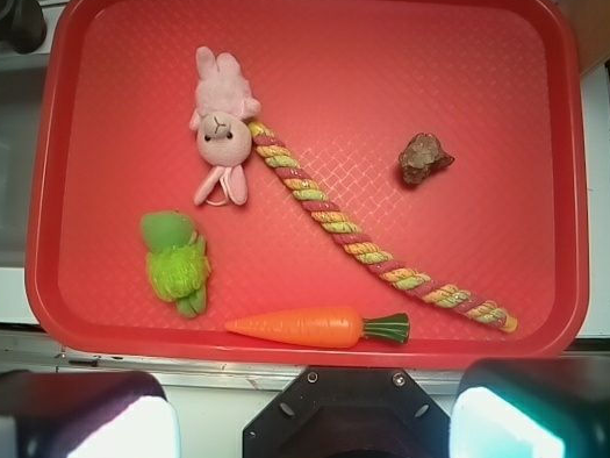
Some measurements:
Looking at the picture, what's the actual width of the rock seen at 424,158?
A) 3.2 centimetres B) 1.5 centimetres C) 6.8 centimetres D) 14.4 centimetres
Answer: A)
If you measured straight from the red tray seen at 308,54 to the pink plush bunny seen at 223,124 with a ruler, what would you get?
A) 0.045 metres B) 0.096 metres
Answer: B)
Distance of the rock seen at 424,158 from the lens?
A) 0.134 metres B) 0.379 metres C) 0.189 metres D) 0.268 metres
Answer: D)
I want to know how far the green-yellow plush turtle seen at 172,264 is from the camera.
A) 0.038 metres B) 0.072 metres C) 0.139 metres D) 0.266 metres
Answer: D)
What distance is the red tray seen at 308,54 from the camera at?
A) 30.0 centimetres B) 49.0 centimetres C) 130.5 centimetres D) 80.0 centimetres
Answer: A)
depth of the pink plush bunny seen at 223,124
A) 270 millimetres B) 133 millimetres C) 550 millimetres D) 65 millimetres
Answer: A)
